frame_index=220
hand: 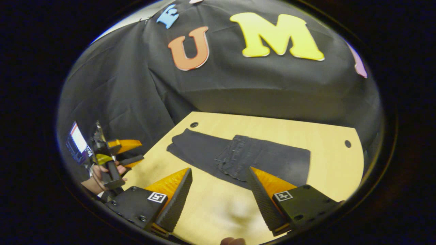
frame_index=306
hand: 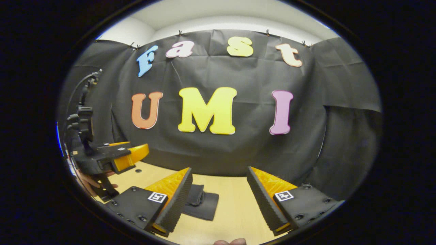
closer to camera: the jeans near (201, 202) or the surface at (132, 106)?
The jeans near (201, 202)

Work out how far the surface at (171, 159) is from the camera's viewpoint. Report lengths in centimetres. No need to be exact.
68 centimetres

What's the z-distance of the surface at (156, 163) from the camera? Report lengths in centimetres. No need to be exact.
71 centimetres

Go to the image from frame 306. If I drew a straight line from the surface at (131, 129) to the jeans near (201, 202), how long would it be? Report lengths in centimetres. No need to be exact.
73 centimetres

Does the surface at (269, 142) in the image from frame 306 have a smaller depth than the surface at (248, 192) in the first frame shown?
No

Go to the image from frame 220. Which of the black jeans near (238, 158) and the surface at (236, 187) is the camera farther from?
The black jeans near (238, 158)

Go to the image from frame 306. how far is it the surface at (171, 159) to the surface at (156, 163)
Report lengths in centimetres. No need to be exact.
16 centimetres

